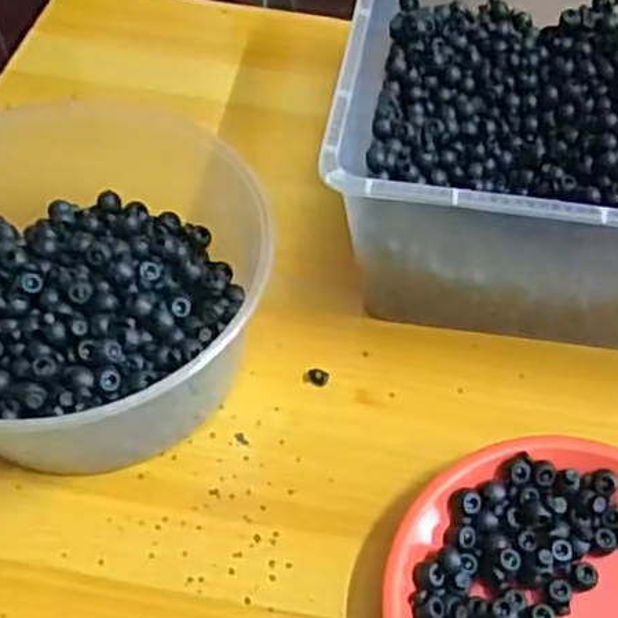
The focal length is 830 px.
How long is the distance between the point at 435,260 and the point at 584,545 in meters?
0.19

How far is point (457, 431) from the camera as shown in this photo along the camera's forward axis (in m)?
0.50

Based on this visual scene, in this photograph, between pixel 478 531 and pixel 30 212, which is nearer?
pixel 478 531

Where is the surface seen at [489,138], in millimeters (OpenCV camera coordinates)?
(131, -123, 601)

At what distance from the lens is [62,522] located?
479 millimetres

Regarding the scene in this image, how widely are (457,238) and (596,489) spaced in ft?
0.55

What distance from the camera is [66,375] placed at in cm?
48.3

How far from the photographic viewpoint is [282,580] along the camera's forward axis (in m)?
0.45

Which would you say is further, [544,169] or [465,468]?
[544,169]

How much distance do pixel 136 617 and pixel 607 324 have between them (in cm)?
32.6

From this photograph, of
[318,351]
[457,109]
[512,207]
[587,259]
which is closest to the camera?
[512,207]

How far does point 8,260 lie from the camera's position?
52.2 centimetres

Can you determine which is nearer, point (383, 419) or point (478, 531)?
point (478, 531)

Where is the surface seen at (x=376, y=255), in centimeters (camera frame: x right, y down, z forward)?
(4.1, -3.1, 49.5)

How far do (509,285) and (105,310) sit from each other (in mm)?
242

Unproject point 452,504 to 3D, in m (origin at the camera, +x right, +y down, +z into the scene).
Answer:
(0.080, 0.110, 0.453)

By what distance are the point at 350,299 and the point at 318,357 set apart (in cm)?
5.3

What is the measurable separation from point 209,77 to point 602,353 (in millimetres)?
405

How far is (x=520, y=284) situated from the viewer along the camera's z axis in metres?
0.50

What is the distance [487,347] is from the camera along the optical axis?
21.50 inches

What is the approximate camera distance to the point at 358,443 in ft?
1.65

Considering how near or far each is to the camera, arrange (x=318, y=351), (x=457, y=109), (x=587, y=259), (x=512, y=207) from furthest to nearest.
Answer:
1. (x=457, y=109)
2. (x=318, y=351)
3. (x=587, y=259)
4. (x=512, y=207)

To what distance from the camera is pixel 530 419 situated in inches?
20.14
